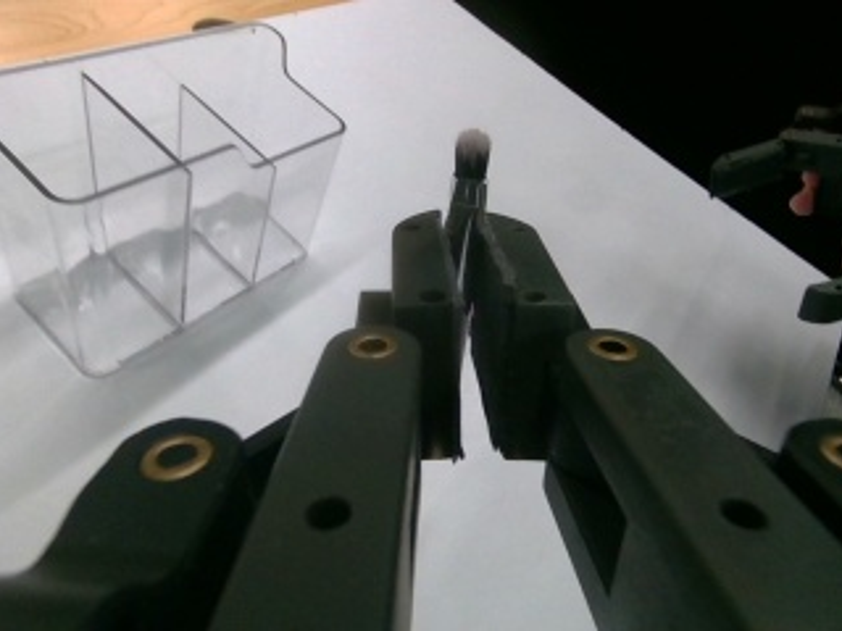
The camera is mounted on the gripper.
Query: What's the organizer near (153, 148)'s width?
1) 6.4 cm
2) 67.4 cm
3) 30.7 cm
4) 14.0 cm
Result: 4)
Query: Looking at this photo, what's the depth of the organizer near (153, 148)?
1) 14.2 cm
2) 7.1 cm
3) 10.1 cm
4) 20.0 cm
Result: 4)
